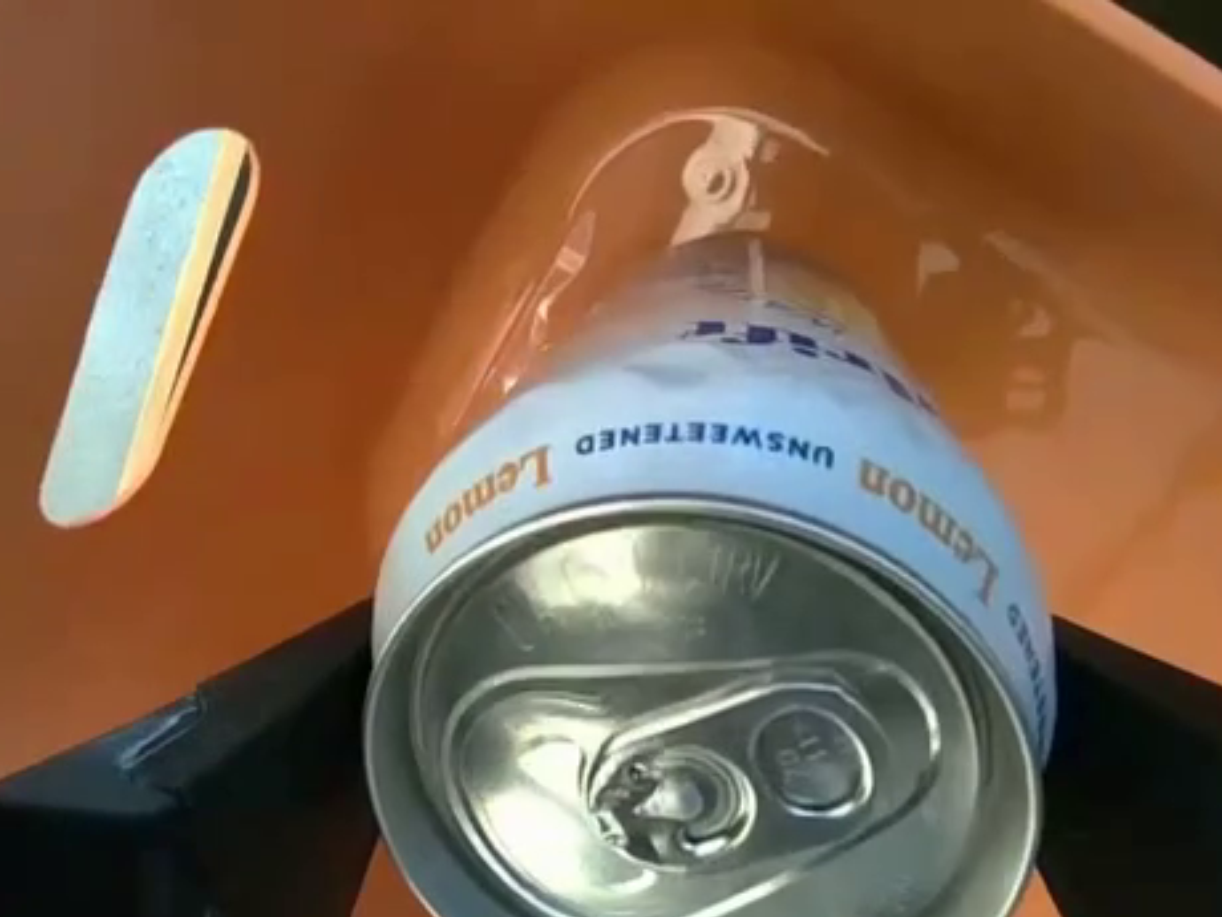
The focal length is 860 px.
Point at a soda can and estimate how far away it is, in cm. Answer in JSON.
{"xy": [713, 700], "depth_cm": 7.7}
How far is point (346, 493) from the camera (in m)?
0.199
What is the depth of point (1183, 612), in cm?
17.8
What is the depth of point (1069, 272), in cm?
16.0
